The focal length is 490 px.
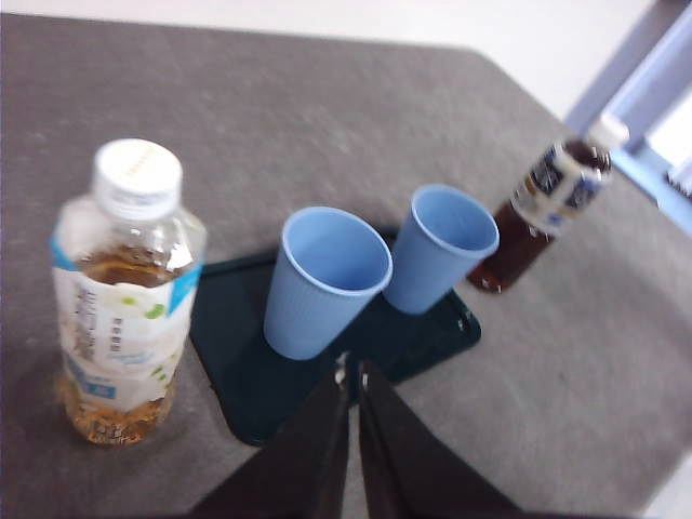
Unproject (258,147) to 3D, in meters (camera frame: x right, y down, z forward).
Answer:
(-0.112, -0.133, 0.578)

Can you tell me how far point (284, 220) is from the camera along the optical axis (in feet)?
1.684

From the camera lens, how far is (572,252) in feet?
2.213

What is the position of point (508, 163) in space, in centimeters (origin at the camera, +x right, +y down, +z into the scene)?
(24.5, -15.3, 77.9)

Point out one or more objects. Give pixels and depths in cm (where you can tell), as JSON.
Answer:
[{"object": "blue-framed structure", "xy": [648, 97]}, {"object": "pale bottle", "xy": [123, 292], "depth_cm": 20.6}]

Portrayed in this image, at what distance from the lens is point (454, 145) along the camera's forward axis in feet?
2.479

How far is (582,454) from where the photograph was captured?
1.475 ft

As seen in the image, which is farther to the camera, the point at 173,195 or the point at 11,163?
the point at 11,163

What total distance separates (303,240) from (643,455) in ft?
1.278

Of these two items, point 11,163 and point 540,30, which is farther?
point 540,30

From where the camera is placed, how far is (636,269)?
2.309 ft

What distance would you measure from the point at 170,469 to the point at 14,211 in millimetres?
252

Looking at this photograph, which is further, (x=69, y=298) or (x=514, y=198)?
(x=514, y=198)

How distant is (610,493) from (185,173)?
49.9cm

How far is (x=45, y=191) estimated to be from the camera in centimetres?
42.9

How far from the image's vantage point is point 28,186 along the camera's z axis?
1.396 ft

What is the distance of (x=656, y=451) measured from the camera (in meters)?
0.484

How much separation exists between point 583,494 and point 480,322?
17.7 centimetres
